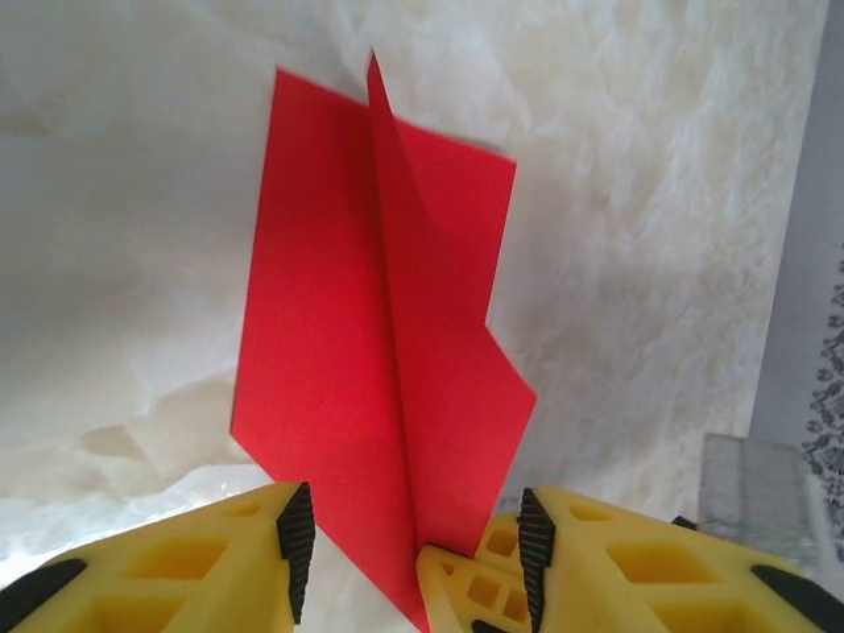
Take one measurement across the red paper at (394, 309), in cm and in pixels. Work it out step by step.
Physical size ≈ 15.5 cm
Endpoints: (363, 572), (417, 128)
Size in pixels = sqrt((417 - 363)^2 + (572 - 128)^2) = 447 px
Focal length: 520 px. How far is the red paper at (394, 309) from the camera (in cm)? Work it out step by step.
Distance from the camera = focal length * physical size / size in pixels = 520 * 15.5 / 447 = 18.0 cm
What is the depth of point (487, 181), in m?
0.195
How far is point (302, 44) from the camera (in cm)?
13.7
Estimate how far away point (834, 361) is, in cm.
55.9
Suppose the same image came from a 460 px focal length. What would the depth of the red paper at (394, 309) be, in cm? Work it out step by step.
Distance from the camera = focal length * physical size / size in pixels = 460 * 15.5 / 447 = 16.0 cm
